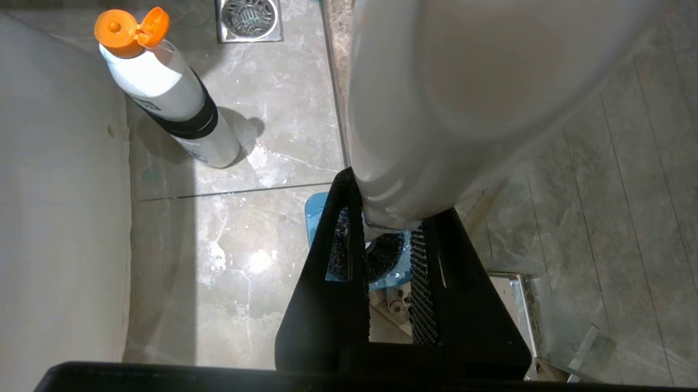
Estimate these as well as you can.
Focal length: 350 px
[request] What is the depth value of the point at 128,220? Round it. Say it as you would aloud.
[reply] Forty-eight centimetres.
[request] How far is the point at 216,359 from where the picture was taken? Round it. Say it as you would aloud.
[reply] Forty-seven centimetres.
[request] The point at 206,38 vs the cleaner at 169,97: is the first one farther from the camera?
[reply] Yes.
